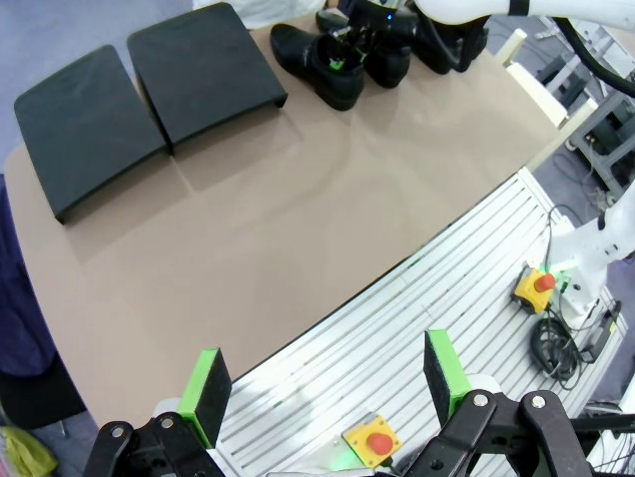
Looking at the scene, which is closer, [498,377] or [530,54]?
[498,377]

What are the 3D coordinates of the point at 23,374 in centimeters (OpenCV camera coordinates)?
(-86.1, 39.1, 75.8)

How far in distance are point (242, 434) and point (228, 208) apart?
15.64 inches

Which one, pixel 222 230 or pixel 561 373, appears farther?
pixel 561 373

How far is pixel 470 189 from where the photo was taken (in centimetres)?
66.9

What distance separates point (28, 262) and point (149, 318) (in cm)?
25.1

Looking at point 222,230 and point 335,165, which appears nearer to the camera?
point 222,230

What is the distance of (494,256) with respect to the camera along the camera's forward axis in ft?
2.579

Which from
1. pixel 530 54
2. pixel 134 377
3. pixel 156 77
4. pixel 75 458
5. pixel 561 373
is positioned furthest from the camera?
pixel 530 54

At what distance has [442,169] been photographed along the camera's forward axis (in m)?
0.671

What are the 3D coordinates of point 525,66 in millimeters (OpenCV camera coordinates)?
(1627, -1358, 2311)

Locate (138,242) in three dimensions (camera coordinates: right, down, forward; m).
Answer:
(-0.280, 0.005, 0.525)

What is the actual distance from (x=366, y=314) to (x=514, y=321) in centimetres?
36.3

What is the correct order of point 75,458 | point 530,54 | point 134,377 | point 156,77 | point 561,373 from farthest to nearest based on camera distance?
point 530,54
point 75,458
point 561,373
point 156,77
point 134,377

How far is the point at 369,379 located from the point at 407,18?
80.5cm

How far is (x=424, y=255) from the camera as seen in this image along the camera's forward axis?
75.5 cm

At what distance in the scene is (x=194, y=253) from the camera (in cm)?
53.6

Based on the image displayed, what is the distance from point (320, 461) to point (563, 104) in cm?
270.5

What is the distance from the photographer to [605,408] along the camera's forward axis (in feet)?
2.073

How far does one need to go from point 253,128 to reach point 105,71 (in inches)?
11.43

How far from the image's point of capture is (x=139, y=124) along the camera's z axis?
0.509 meters

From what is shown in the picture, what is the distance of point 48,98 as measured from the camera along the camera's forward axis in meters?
0.459

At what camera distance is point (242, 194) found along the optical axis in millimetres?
582
